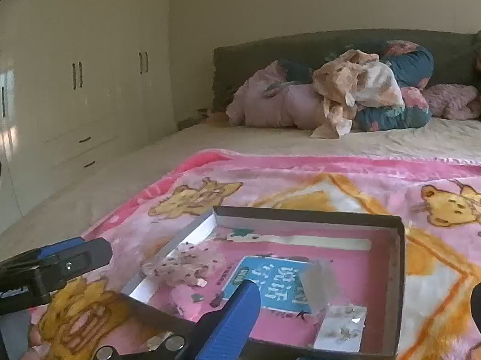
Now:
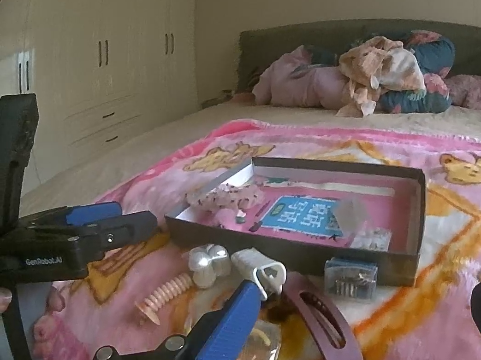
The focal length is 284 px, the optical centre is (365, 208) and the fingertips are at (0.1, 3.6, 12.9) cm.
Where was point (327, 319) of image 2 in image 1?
out of view
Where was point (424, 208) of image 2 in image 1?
[404, 269]
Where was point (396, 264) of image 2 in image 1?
out of view
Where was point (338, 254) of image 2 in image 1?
[304, 354]
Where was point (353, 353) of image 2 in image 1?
out of view
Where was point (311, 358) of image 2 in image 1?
out of view
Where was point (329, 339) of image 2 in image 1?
out of view
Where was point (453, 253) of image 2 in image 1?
[437, 330]
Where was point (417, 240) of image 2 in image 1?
[396, 320]
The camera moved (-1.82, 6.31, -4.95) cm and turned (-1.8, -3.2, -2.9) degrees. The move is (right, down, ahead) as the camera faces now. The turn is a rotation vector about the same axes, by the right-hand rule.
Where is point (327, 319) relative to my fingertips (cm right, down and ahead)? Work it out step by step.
Same point in image 1: out of view, so can't triangulate
Depth by eye ~ 20.9 cm
Right of the camera ~ -3.0 cm
Down from the camera ~ 8.7 cm
Offset = (right, down, depth) - fingertips = (-3.0, 8.7, 20.9) - (0.1, 3.6, 12.9) = (-3.1, 5.1, 8.0) cm
Would the fingertips close on that exact spot? no
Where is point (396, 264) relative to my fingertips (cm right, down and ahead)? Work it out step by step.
Same point in image 1: out of view, so can't triangulate
Depth by eye ~ 24.3 cm
Right of the camera = (x - centre x) * depth / focal length = (396 - 365) * 24.3 / 284 = 2.7 cm
Down from the camera = (y - centre y) * depth / focal length = (264 - 208) * 24.3 / 284 = 4.8 cm
Offset = (right, down, depth) - fingertips = (2.7, 4.8, 24.3) - (0.1, 3.6, 12.9) = (2.6, 1.2, 11.4) cm
Would the fingertips close on that exact spot? no
